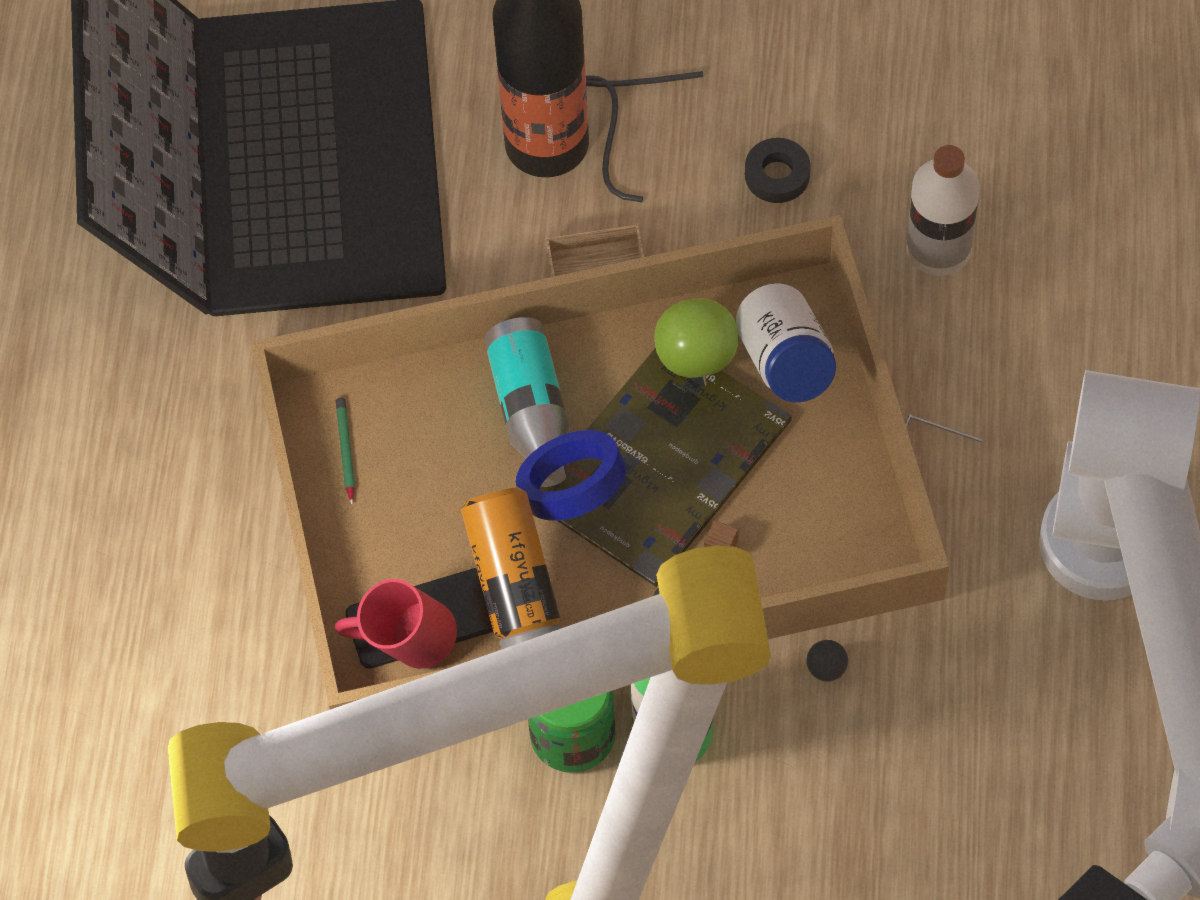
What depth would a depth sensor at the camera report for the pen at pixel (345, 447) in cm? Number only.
345
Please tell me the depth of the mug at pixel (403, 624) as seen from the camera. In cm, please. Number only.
335
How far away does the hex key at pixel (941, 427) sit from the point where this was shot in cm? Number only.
345
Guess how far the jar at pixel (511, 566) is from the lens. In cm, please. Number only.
327
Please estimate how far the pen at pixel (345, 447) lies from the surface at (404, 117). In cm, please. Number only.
39
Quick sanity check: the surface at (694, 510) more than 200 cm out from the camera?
yes
